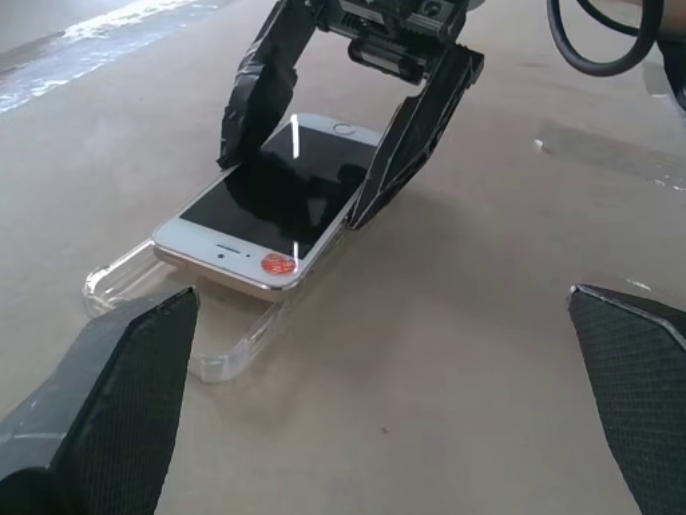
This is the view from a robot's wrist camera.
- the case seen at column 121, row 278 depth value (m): 0.188
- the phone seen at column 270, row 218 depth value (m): 0.201
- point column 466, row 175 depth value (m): 0.267
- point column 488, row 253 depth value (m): 0.221
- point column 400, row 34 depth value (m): 0.212
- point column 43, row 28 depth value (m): 0.354
